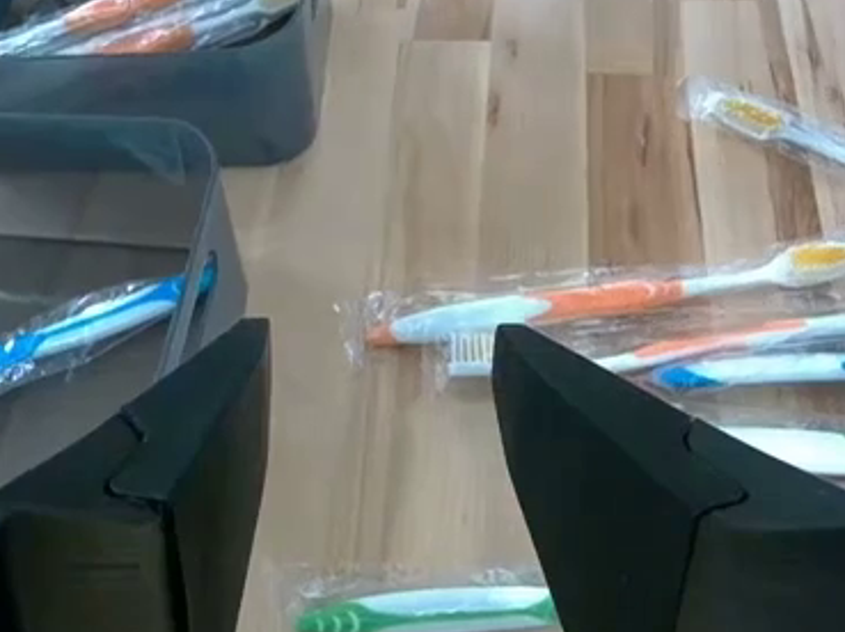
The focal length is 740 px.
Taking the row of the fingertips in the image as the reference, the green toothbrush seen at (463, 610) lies below it.
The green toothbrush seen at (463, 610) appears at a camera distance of 9 inches.
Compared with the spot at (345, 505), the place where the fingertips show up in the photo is higher.
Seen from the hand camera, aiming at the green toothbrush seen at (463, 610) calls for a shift down.
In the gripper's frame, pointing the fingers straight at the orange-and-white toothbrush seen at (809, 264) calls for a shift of 7 inches right and 2 inches down.
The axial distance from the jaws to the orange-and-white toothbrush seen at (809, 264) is 6 inches.
